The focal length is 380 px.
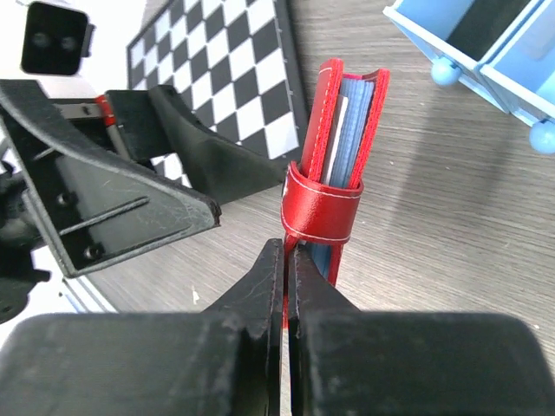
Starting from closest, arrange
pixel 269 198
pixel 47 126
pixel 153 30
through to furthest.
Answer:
pixel 47 126 < pixel 269 198 < pixel 153 30

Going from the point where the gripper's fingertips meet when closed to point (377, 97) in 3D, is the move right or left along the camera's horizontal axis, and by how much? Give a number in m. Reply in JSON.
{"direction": "right", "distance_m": 0.028}

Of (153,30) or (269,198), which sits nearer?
(269,198)

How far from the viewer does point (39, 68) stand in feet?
0.753

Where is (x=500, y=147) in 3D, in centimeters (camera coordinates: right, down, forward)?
(14.9, -4.0, 24.2)

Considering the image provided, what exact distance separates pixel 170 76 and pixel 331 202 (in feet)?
1.457

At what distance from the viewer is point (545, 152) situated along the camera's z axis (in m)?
0.192

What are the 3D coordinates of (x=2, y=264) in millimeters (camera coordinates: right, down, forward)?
(-213, 44, 298)

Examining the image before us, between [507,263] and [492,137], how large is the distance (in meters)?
0.085

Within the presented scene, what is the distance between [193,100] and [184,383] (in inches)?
18.08

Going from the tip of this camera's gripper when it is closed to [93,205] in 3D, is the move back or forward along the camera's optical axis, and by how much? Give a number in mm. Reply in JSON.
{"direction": "forward", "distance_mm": 44}

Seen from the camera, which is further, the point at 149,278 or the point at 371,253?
the point at 149,278

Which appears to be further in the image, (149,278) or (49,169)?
(149,278)

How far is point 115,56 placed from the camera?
0.648 metres

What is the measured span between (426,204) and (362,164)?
0.169 meters

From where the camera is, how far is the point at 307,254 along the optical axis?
0.127 m

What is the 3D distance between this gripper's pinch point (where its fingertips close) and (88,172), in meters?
0.111

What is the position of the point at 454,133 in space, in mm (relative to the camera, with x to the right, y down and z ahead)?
(128, -54, 263)

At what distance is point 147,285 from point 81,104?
34.1 cm

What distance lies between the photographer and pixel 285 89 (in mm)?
354

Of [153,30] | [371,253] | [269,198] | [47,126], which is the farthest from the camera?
[153,30]

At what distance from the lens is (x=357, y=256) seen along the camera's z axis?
0.308m

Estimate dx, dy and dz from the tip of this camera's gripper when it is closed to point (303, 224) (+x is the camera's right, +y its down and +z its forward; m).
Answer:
(0.005, -0.012, -0.021)

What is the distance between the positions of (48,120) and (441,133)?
0.809 feet

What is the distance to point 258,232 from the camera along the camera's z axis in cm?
38.9

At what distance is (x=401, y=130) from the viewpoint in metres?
0.291

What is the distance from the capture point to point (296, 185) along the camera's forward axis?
0.422 ft
